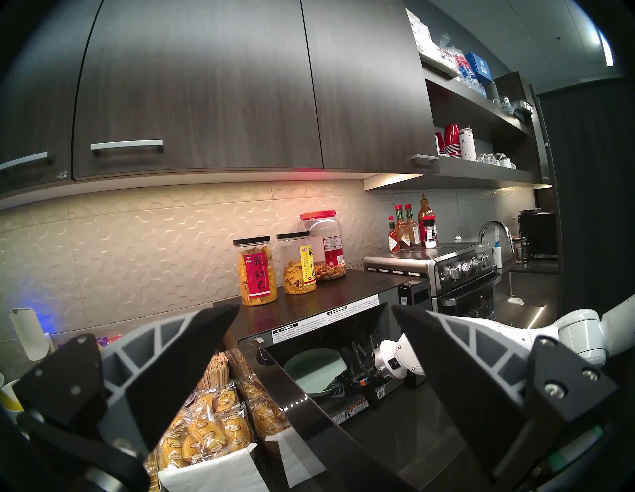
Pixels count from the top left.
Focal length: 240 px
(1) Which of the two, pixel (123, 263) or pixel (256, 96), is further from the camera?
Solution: pixel (123, 263)
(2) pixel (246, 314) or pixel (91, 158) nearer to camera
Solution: pixel (91, 158)
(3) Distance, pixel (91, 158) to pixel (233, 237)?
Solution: 478 mm
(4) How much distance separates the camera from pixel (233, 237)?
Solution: 764 mm
